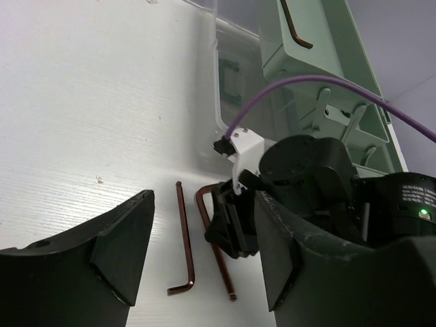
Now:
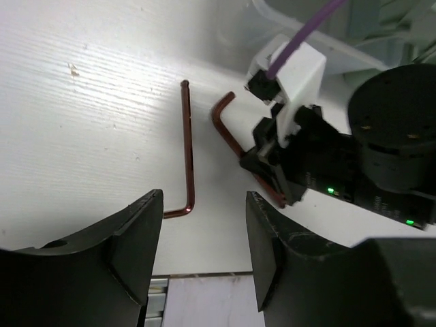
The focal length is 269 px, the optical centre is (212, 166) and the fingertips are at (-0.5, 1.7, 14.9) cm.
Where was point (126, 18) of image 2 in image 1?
[135, 146]
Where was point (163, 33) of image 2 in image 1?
[161, 152]
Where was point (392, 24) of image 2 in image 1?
[308, 128]
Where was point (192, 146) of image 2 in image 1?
[188, 228]
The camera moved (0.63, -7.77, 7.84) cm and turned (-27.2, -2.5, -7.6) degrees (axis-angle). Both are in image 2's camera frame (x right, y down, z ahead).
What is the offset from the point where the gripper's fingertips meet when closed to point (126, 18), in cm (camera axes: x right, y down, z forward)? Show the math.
In image 1: (135, 146)
Lens distortion: small, but the shift is too small to rely on once the turn is undone
Depth by eye ≈ 28.2 cm
Right of the camera ≈ -9.2 cm
Down from the camera ≈ -15.7 cm
From the fingertips = (right, down, depth) - fingertips = (-9.2, -15.7, 28.2) - (-0.5, 1.7, 14.9) = (-8.7, -17.4, 13.3) cm
Between the fingers? no
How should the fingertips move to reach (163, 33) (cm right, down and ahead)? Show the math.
In image 1: (161, 152)
Lens distortion: small, but the shift is too small to rely on once the turn is undone
Depth by eye ≈ 30.0 cm
Right of the camera ≈ -5.6 cm
Down from the camera ≈ -15.0 cm
From the fingertips = (right, down, depth) - fingertips = (-5.6, -15.0, 30.0) - (-0.5, 1.7, 14.9) = (-5.1, -16.7, 15.1) cm
Between the fingers? no
